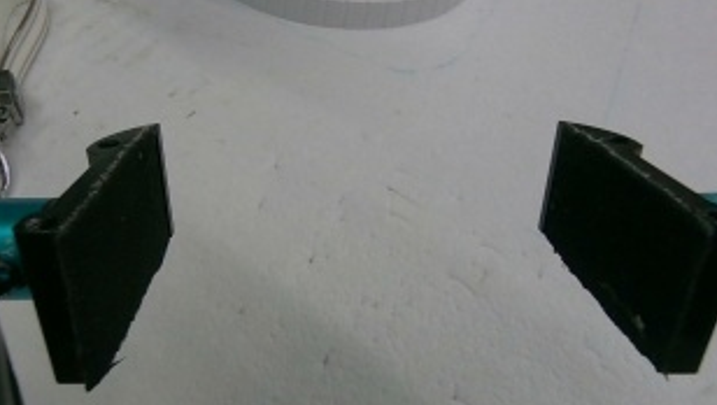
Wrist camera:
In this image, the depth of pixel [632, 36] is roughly 28.2 centimetres.
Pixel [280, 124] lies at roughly 20.0 centimetres from the camera.
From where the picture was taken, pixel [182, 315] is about 14.6 centimetres away.
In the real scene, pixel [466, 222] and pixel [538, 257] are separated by 2.7 centimetres, point to point.
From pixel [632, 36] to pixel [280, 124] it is 20.6 centimetres.
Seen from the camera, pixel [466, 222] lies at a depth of 18.5 centimetres.
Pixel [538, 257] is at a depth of 18.1 centimetres.
